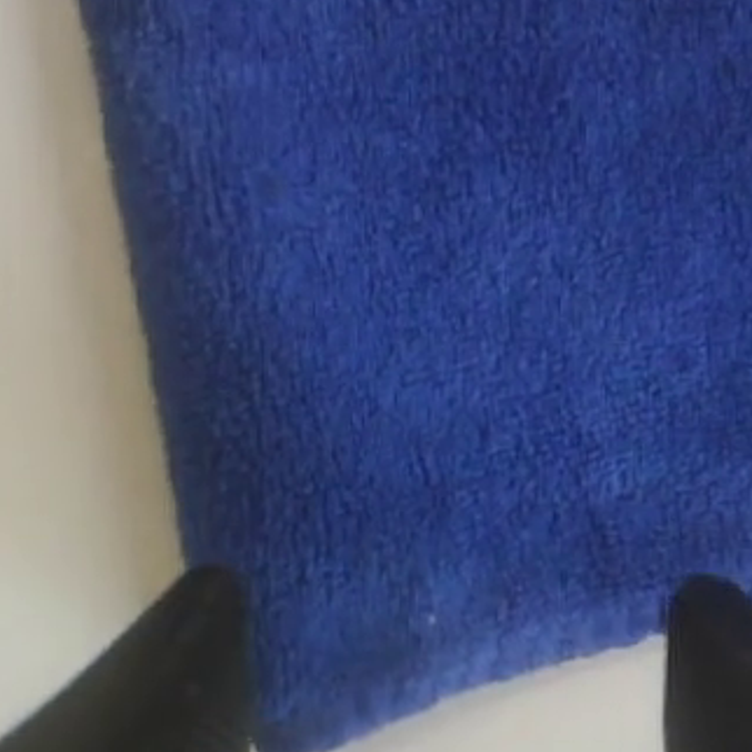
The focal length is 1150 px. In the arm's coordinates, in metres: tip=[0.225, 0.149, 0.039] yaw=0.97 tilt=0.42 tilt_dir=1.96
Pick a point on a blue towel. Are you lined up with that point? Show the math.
Blue towel: pixel (624, 218)
Where the gripper would land: (407, 609)
Error right in the picture: about 0.030 m
Error up in the picture: about 0.050 m
Picture right, in the arm's axes = (cos(yaw), sin(yaw)) = (cos(0.97), sin(0.97)) = (0.565, 0.825)
Picture up, in the arm's axes = (-sin(yaw), cos(yaw)) = (-0.825, 0.565)
Move = error right * picture right + error up * picture up = 0.030 * (0.565, 0.825) + 0.050 * (-0.825, 0.565) = (-0.024, 0.053) m
Goal = tip + move = (0.225, 0.149) + (-0.024, 0.053) = (0.201, 0.202) m
Length of the move = sqrt((-0.024)^2 + 0.053^2) = 0.058 m
Lined up (within 0.02 m)? 0.058 >= 0.02, so no
